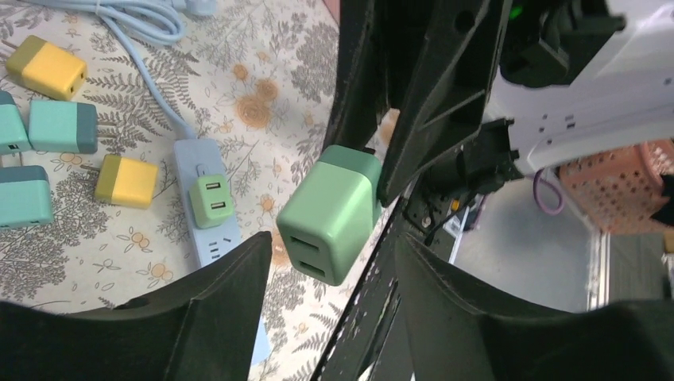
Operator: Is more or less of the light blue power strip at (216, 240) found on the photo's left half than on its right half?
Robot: More
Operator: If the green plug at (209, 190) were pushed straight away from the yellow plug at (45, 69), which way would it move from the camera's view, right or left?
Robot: Right
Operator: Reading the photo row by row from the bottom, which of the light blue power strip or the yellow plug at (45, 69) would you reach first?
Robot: The light blue power strip
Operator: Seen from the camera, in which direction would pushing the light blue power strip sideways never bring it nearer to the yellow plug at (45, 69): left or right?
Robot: Right
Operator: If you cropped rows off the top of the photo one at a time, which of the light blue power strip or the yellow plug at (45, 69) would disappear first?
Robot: The yellow plug
